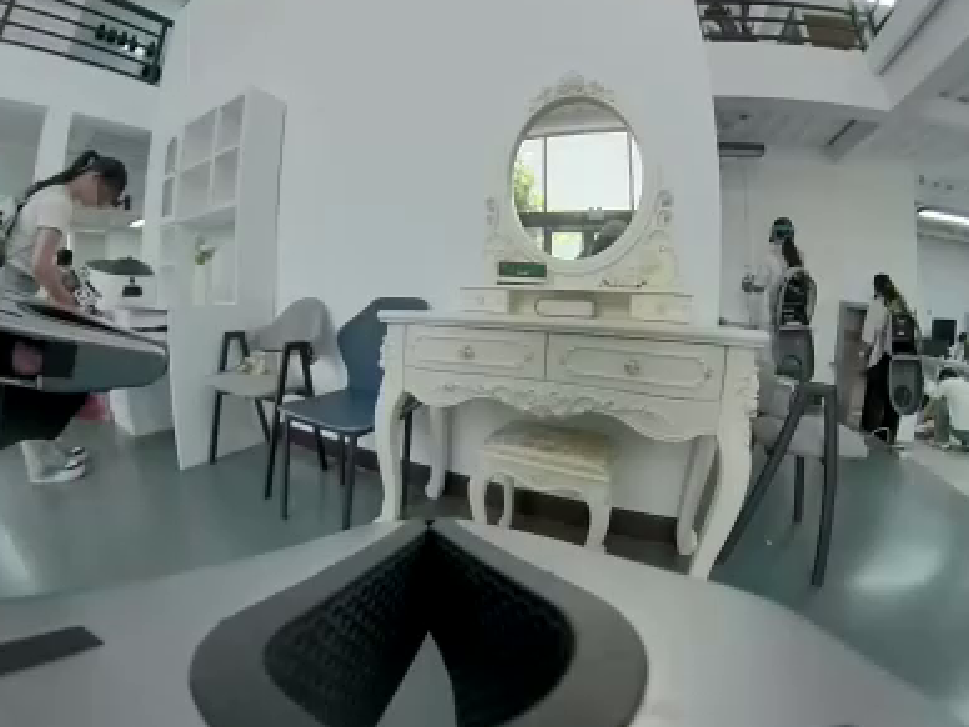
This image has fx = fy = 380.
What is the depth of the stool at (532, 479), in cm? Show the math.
True size ≈ 28.1 cm
Edges: (477, 470), (610, 493)
Apparent size = sqrt((610 - 477)^2 + (493 - 470)^2) = 135 px
Depth = focal length * true size / apparent size = 380 * 28.1 / 135 = 79.1 cm
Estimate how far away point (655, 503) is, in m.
0.898
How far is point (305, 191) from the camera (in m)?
1.334
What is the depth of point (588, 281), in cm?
86.9
